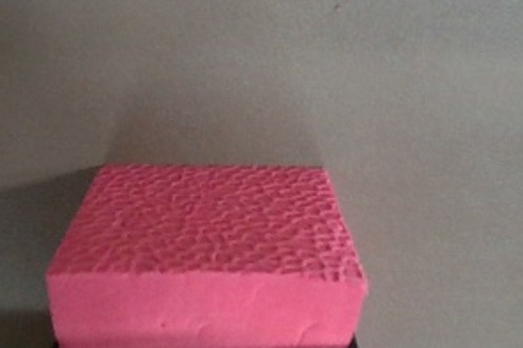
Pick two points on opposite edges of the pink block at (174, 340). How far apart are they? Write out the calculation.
Actual span ≈ 5.3 cm
Edges: (59, 340), (348, 340)
Span in pixels = 348 − 59 = 289 px
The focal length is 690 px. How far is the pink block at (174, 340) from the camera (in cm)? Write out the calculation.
Distance = focal length × actual span / span in pixels = 690 × 5.3 / 289 = 12.7 cm
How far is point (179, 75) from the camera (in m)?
0.176
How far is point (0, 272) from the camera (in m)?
0.187
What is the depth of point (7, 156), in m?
0.179
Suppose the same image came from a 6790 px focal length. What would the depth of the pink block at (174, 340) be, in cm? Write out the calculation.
Distance = focal length × actual span / span in pixels = 6790 × 5.3 / 289 = 124.5 cm
